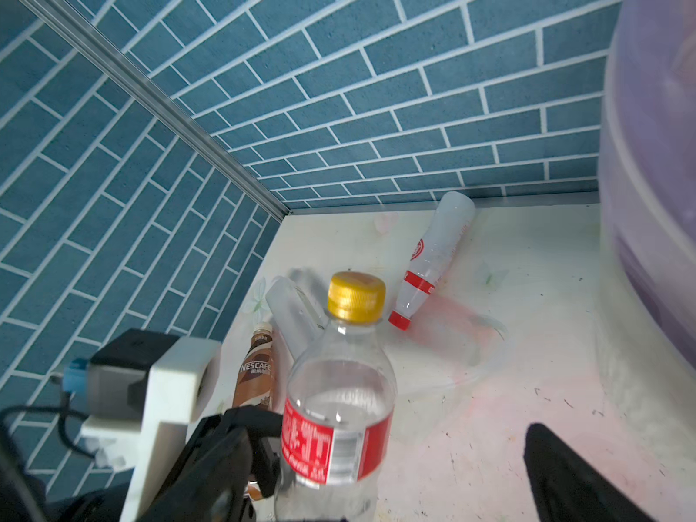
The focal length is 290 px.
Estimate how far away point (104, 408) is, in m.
0.145
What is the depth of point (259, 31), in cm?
36.6
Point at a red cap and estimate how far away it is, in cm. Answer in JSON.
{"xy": [395, 318], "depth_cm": 43.1}
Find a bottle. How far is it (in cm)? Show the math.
Location: (346, 444)
Edges: (287, 392), (393, 405)
Size in the image = √((393 - 287)² + (405 - 392)²) = 107 px
Real size ≈ 5.8 cm
Depth = focal length · real size / size in the image = 290 · 5.8 / 107 = 15.7 cm
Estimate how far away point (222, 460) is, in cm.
8.2
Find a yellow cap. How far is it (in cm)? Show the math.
Location: (366, 285)
Edges: (328, 292), (384, 302)
Size in the image = √((384 - 328)² + (302 - 292)²) = 57 px
Real size ≈ 3.1 cm
Depth = focal length · real size / size in the image = 290 · 3.1 / 57 = 15.8 cm
